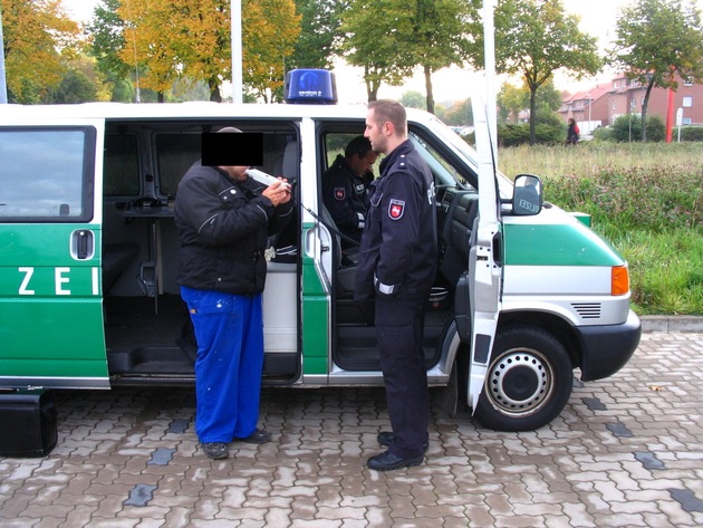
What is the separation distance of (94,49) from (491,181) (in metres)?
31.9

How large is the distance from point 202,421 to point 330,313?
989mm

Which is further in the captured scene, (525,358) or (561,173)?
(561,173)

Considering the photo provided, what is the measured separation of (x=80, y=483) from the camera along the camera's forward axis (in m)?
3.90

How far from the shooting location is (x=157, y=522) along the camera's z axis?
3.49 m

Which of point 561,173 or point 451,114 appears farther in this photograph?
point 561,173

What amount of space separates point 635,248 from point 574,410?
4075 mm

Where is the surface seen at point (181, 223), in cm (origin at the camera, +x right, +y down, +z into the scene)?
(-95, -23, 403)

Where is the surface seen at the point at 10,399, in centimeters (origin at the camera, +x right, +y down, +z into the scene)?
(-194, 77, 409)

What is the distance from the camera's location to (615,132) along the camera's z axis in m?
40.9

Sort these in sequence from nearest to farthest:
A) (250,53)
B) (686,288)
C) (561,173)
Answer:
(686,288)
(561,173)
(250,53)

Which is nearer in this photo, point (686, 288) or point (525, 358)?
point (525, 358)

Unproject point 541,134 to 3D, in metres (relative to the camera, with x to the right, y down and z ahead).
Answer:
(8.64, -5.88, 32.62)

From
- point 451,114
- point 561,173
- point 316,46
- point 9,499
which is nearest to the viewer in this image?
point 9,499

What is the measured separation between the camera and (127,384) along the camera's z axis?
14.7ft

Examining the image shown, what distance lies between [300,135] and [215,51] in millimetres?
17512

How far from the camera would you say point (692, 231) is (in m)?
9.10

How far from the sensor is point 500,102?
205 feet

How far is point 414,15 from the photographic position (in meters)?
23.0

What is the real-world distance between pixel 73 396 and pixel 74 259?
1.52 metres

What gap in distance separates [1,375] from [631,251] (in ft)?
22.1

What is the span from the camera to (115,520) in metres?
3.51

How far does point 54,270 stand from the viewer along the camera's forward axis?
13.7ft
